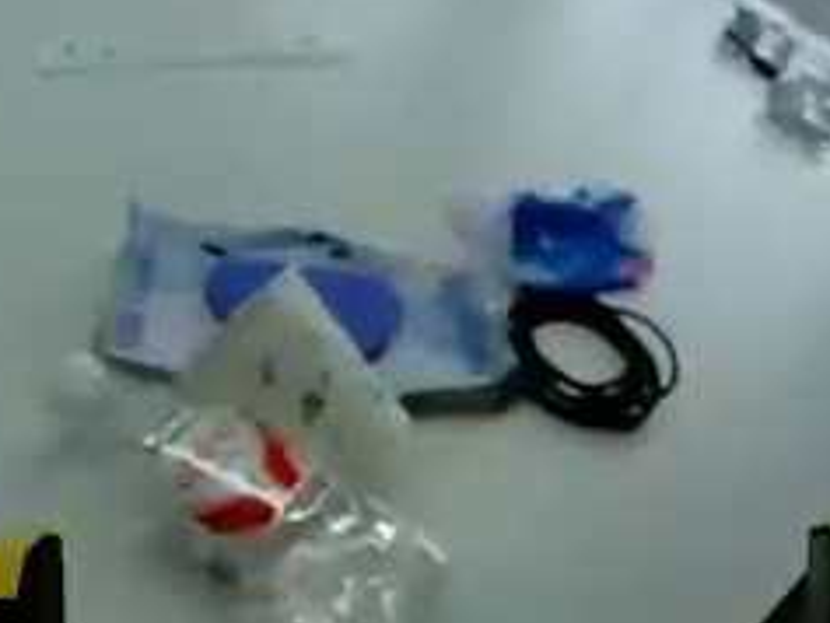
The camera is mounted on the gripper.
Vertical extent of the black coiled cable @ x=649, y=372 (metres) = 0.015
